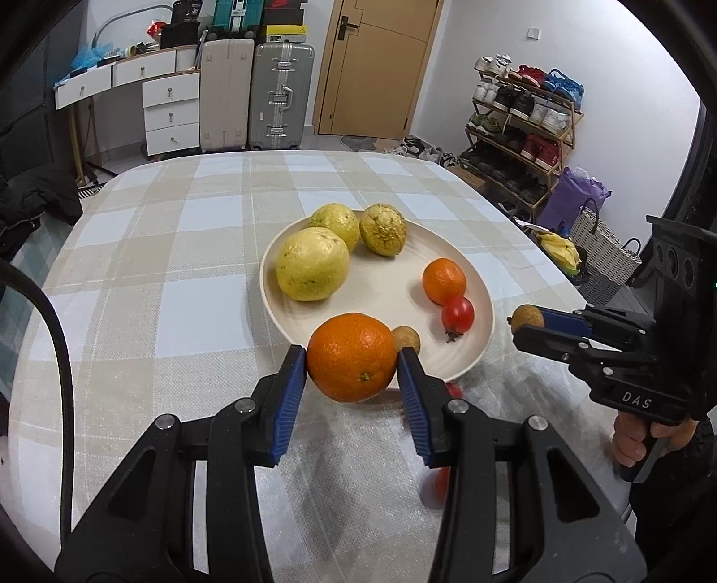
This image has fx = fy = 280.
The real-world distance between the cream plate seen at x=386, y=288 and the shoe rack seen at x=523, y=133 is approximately one hundred seventy-nine centimetres.
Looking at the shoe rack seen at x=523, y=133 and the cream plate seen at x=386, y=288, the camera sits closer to the cream plate.
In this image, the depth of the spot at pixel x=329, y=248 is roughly twenty centimetres.
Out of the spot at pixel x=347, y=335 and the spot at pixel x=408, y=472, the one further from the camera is the spot at pixel x=408, y=472.
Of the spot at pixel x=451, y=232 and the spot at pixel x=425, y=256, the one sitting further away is the spot at pixel x=451, y=232.
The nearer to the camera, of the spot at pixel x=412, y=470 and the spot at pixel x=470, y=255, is the spot at pixel x=412, y=470.
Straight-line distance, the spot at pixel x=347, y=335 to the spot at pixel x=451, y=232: thirty-one centimetres.
